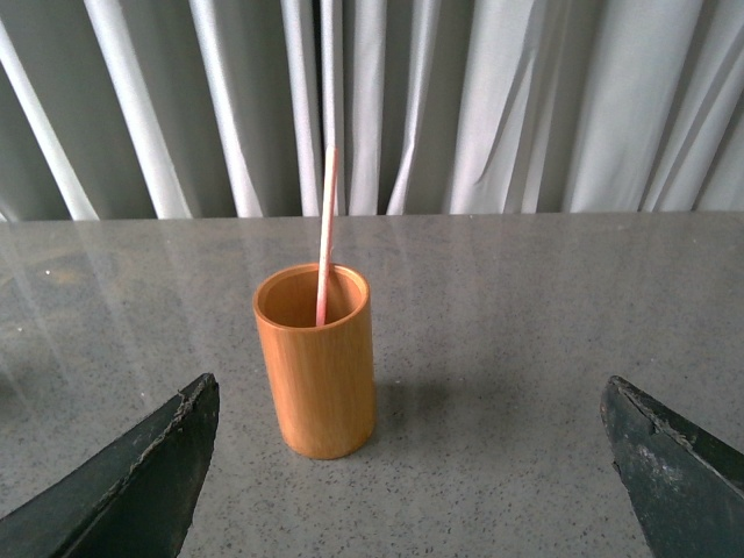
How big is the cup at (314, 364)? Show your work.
True span: about 15.0 cm
Edge pixels: (309, 264), (320, 459)
Span in pixels = sqrt((320 - 309)^2 + (459 - 264)^2) = 195 px
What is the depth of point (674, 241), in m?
0.63
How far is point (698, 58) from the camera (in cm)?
57.5
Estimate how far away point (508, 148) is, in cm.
63.7
